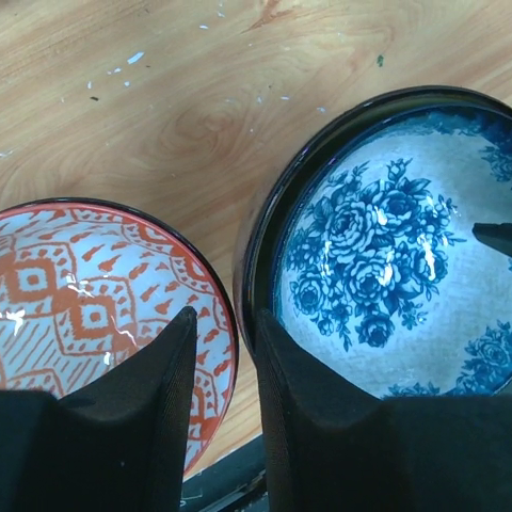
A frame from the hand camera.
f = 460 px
Q1. How far does the hand need to go straight ahead to be even with the red-patterned bowl at pixel column 53, row 287? Use meters. Tell me briefly.
A1. Looks like 0.029 m.

Q2. How far does the hand need to go straight ahead to be even with the blue floral bowl at pixel column 412, row 306? Use meters. Tell me briefly.
A2. Looks like 0.034 m.

Q3. Compared with the jaws, is the blue floral bowl at pixel column 412, row 306 on the left or the right? Tell me briefly.
A3. Right!

Q4. How far to the left or right of where the gripper is pointing is the red-patterned bowl at pixel column 53, row 287? Use meters. Tell me briefly.
A4. 0.071 m to the left, approximately.

